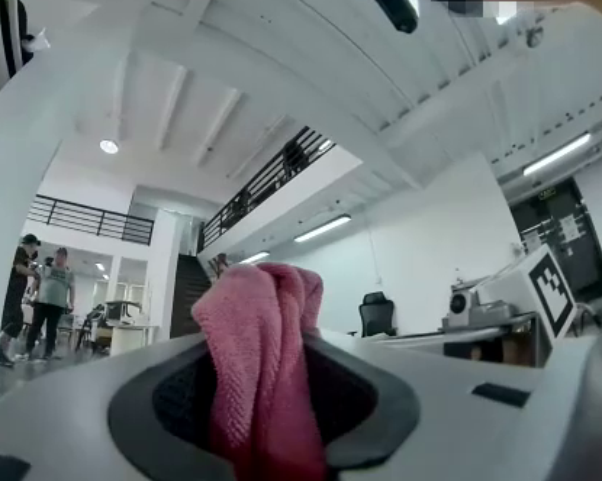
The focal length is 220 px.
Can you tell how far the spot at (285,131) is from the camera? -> About 5628 mm.
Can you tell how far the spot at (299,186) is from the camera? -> About 2918 mm.
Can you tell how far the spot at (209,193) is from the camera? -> About 6779 mm.
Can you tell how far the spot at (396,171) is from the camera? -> About 2400 mm.
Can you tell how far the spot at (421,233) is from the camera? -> About 2869 mm.
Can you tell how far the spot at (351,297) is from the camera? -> About 3532 mm.
